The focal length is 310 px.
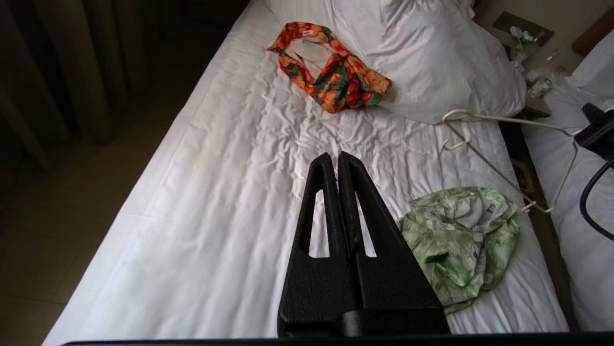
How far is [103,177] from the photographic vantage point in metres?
1.176

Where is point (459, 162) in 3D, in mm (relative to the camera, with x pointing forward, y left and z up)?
(1083, -542, 47)

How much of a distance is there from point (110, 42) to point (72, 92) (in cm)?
22.4

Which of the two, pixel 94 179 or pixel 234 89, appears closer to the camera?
pixel 234 89

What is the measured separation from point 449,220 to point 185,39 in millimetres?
1820

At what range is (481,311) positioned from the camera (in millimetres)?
753

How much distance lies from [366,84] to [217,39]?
1.376 metres

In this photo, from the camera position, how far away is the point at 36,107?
2.940 feet

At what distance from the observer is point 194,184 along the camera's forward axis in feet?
2.387

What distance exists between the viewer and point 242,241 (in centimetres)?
68.5

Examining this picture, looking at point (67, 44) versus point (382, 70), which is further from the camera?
point (382, 70)

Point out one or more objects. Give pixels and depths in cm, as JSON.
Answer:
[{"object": "pillow", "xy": [431, 53], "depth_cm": 103.6}]

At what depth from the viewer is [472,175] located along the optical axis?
106.0 cm

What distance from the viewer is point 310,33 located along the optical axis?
1105 mm

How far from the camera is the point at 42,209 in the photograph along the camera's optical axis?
103.6 cm

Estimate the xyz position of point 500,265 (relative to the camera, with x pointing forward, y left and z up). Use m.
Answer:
(0.844, -0.538, -0.247)

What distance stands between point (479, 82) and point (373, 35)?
16.88 inches

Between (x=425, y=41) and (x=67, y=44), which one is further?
(x=425, y=41)
